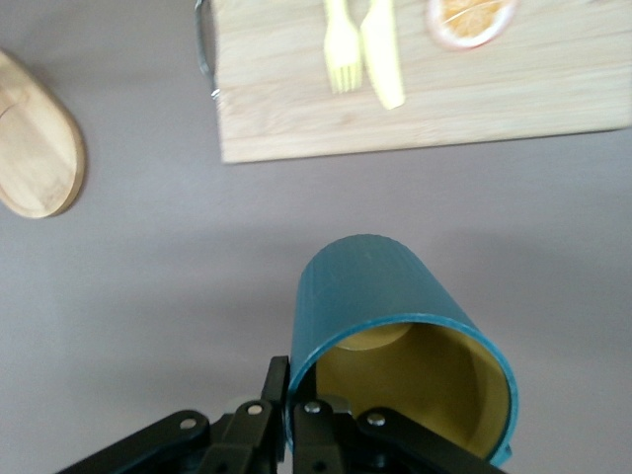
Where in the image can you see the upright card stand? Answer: not found
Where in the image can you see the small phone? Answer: no small phone visible
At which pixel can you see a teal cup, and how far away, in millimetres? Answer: [380, 301], 135 mm
